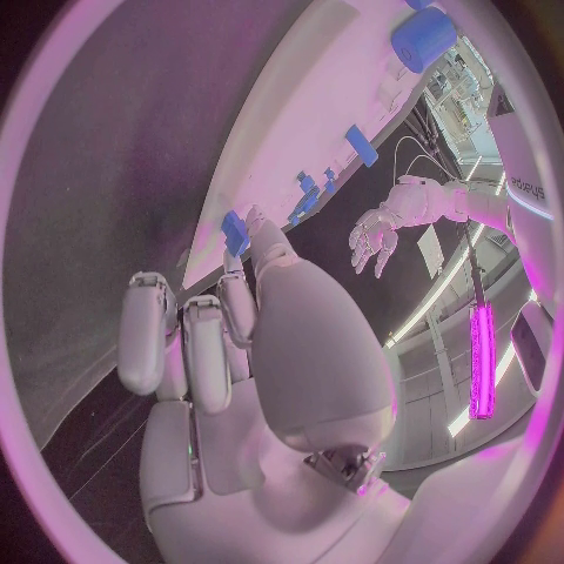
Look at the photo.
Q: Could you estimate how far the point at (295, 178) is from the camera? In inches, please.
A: about 5.5 in
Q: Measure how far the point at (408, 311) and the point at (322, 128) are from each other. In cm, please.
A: about 144.8 cm
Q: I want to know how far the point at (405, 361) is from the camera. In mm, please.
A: about 2162 mm
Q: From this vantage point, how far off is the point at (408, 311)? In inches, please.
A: about 40.8 in
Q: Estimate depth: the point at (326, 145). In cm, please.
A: about 11.8 cm
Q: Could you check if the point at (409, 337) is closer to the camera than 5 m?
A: yes
